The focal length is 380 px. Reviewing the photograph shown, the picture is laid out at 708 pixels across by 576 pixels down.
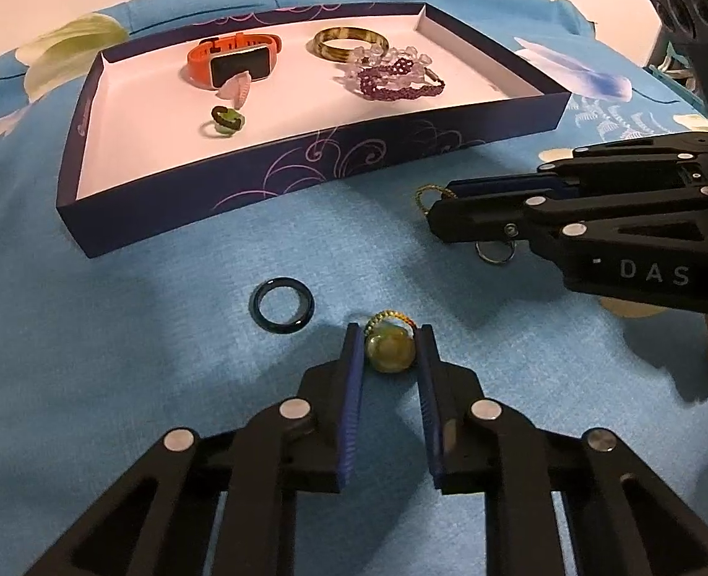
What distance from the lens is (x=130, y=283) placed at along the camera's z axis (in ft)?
0.448

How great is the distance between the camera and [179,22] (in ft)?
0.867

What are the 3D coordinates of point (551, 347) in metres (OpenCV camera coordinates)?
(0.077, 0.025, 0.135)

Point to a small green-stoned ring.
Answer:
(226, 121)

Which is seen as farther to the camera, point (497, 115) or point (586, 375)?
point (497, 115)

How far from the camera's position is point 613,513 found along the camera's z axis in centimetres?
4.6

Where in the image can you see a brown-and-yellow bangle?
(350, 44)

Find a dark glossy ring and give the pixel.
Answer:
[283, 305]

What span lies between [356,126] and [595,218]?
10.4 centimetres

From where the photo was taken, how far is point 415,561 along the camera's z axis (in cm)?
9.3

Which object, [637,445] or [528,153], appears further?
[528,153]

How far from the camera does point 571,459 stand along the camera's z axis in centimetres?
6.6

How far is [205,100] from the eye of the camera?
0.208 meters

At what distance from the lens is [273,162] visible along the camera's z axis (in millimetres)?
150

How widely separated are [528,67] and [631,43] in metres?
0.722

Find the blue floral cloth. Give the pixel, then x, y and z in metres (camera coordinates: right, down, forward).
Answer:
[75, 369], at (-0.105, 0.034, 0.113)

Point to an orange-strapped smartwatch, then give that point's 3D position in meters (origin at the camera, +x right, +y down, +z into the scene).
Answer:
[236,59], at (-0.079, -0.142, 0.203)

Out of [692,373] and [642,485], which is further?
[692,373]

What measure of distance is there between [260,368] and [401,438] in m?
0.051

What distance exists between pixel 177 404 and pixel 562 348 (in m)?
0.144

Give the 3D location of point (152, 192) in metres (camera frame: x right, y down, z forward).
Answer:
(-0.081, -0.035, 0.132)

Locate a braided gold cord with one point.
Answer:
(392, 314)

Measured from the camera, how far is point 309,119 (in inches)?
7.95
